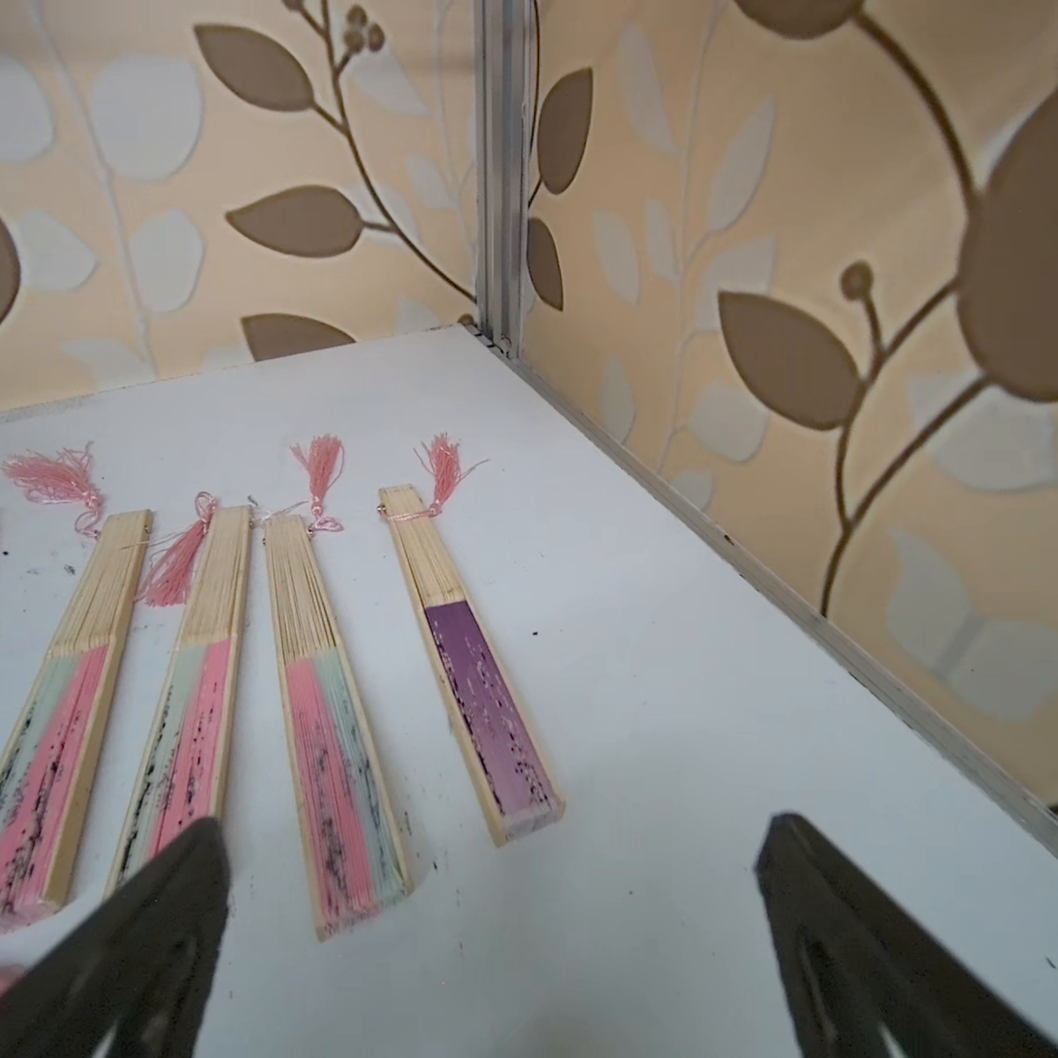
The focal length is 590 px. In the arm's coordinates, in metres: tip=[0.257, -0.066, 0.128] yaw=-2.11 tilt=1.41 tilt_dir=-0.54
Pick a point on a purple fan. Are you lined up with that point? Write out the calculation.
Purple fan: pixel (487, 714)
Where the gripper would land if it went straight down: below the picture
Gap right in the picture ≈ -0.002 m
Gap up in the picture ≈ 0.115 m
Picture right, in the arm's axes = (cos(yaw), sin(yaw)) = (cos(-2.11), sin(-2.11)) = (-0.513, -0.858)
Picture up, in the arm's axes = (-sin(yaw), cos(yaw)) = (0.858, -0.513)
Move = gap right * picture right + gap up * picture up = -0.002 * (-0.513, -0.858) + 0.115 * (0.858, -0.513) = (0.100, -0.057) m
Target = tip + move = (0.257, -0.066) + (0.100, -0.057) = (0.357, -0.123) m
Distance to move = sqrt(0.100^2 + (-0.057)^2) = 0.115 m
Lined up (within 0.02 m)? 0.115 >= 0.02, so no
